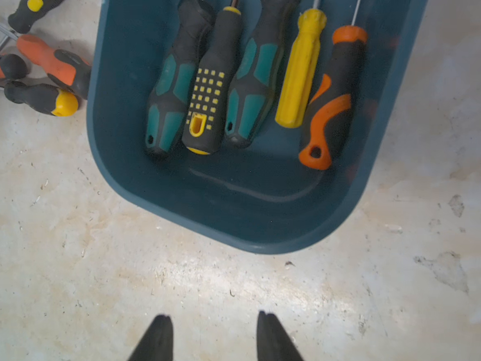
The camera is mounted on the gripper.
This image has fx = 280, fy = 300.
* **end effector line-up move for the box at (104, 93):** 74 mm to the left, 45 mm up
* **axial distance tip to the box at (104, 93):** 115 mm
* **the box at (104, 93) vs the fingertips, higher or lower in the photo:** higher
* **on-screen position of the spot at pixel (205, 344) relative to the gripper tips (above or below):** below
